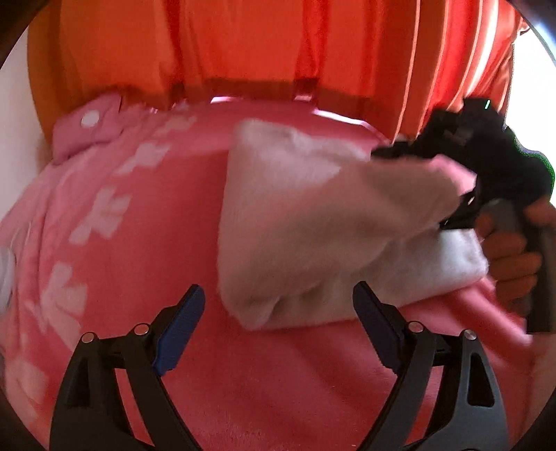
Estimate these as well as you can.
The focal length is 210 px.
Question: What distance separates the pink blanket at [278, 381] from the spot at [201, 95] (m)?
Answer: 0.602

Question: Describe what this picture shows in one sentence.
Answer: A pale garment lies folded on a bed with a pink patterned cover, with orange curtains behind it, black gripper fingers in front and a hand holding a black device on the right.

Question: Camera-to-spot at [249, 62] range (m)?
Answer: 0.406

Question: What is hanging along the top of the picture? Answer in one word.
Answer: Curtain

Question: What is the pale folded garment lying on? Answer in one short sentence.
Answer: The pale garment is lying on a pink patterned cloth.

